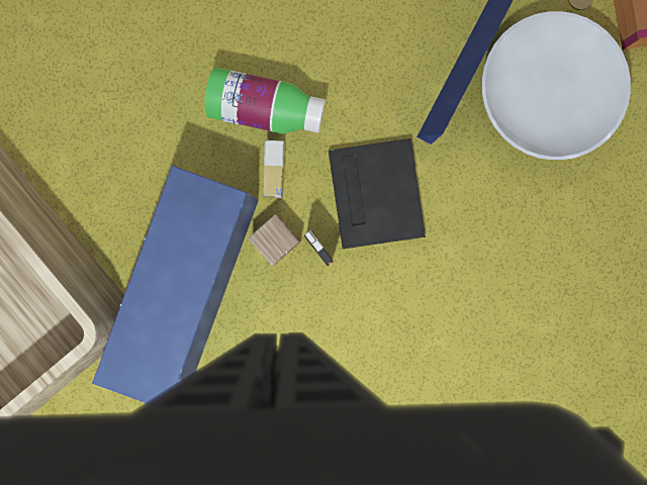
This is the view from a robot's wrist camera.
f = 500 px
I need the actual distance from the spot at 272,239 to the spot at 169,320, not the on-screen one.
approximately 0.110 m
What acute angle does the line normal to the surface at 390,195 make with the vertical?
approximately 0°
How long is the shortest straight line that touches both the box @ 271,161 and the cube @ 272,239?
approximately 0.017 m
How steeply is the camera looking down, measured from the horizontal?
approximately 90°
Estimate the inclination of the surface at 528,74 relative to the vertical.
approximately 90°
